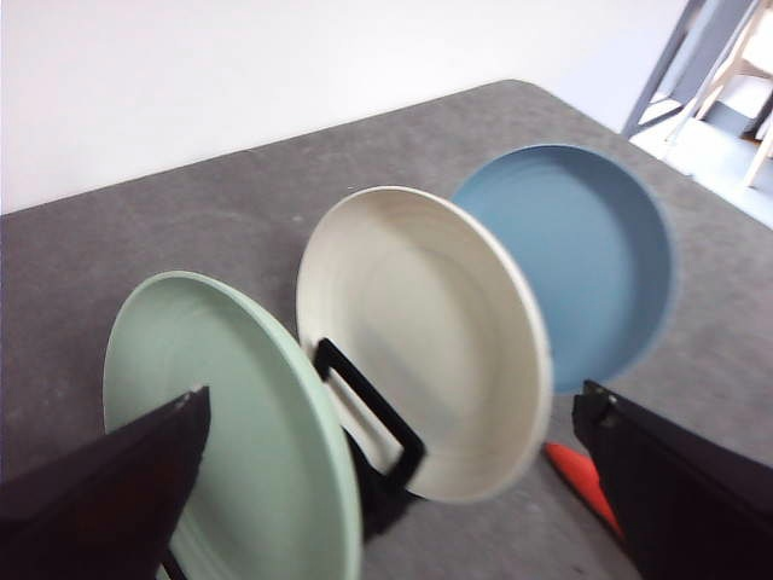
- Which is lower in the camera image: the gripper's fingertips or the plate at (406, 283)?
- The gripper's fingertips.
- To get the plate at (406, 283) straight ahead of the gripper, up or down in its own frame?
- Down.
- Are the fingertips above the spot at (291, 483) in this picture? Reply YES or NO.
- YES.
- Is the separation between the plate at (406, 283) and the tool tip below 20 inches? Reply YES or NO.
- YES.
